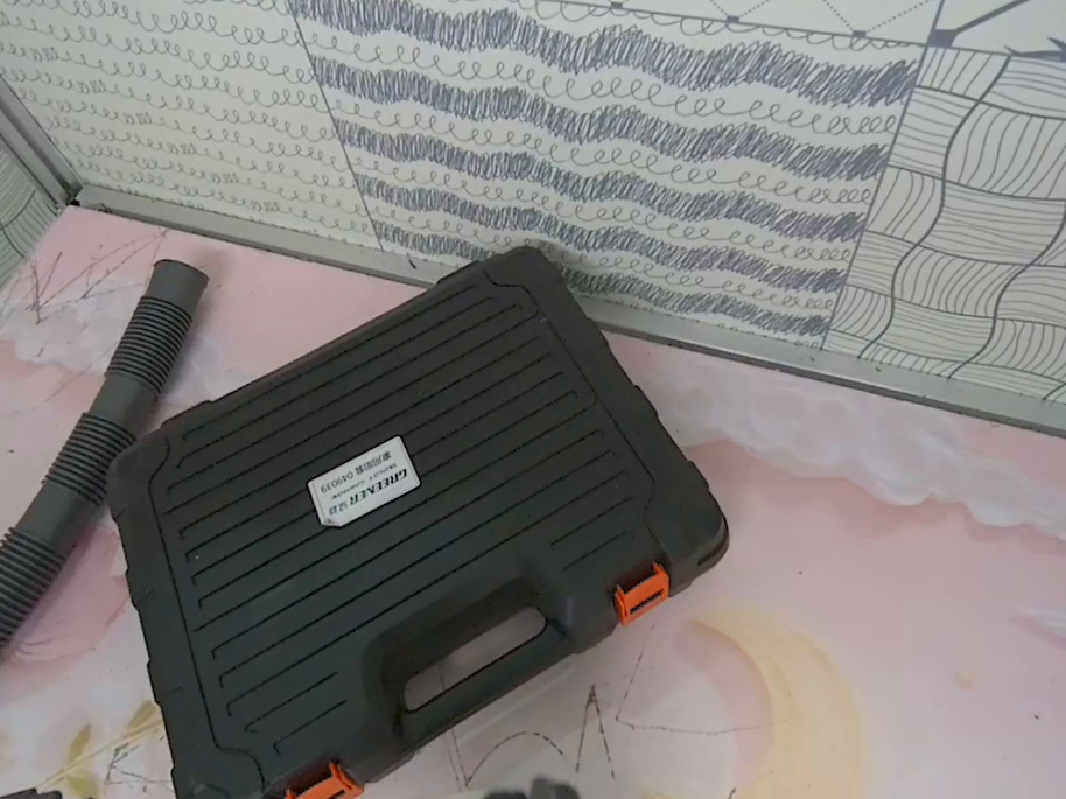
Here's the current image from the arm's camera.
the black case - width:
0.359 metres
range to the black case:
0.493 metres
